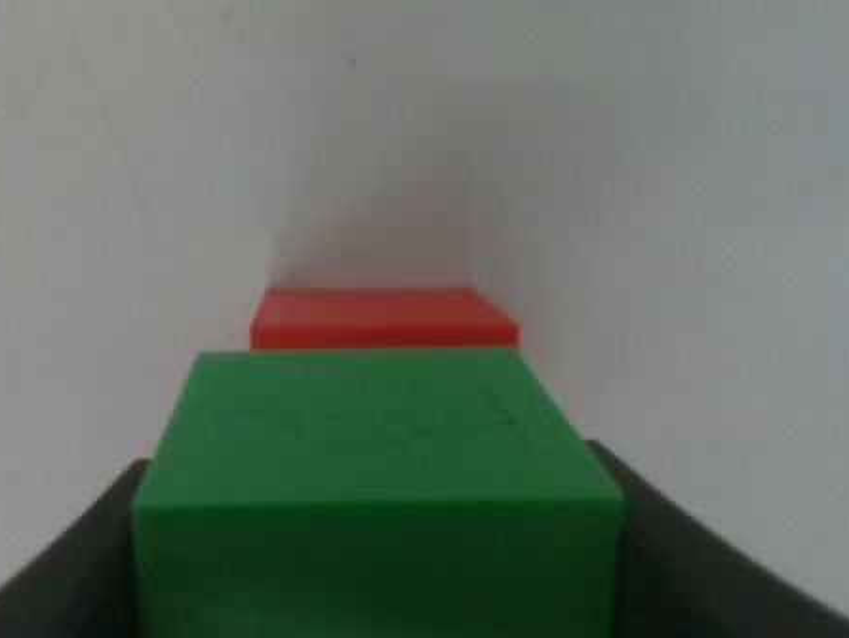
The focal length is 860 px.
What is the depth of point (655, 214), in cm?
20.5
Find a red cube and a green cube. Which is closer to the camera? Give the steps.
Red cube: pixel (383, 319), depth ≈ 18.6 cm
Green cube: pixel (379, 505), depth ≈ 9.4 cm
Depths: 9.4 < 18.6
Closer: green cube
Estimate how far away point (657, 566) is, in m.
0.09
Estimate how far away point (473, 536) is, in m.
0.10
